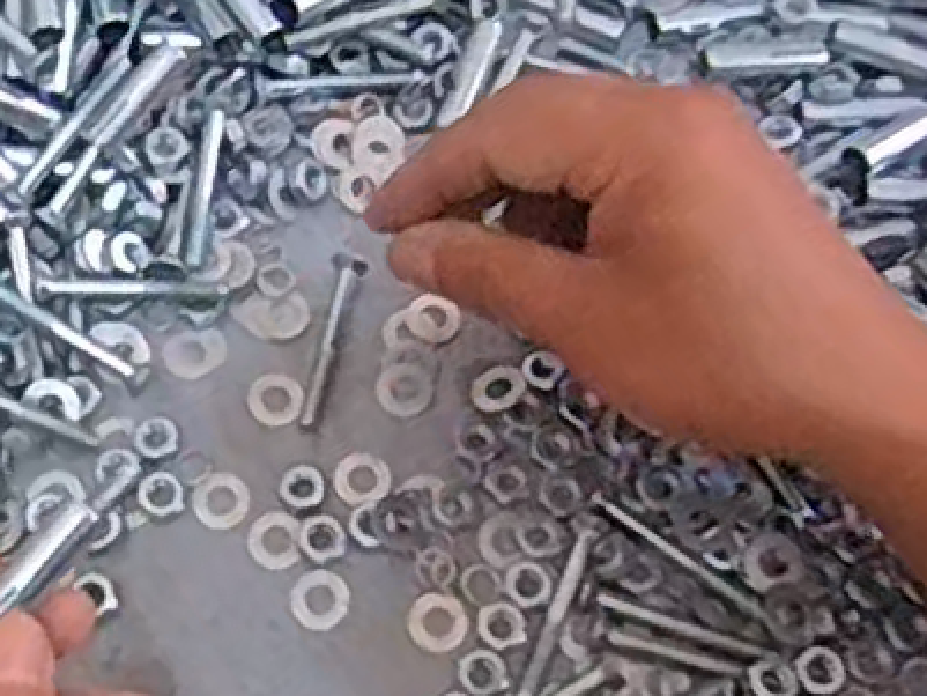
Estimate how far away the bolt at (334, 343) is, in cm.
42.0
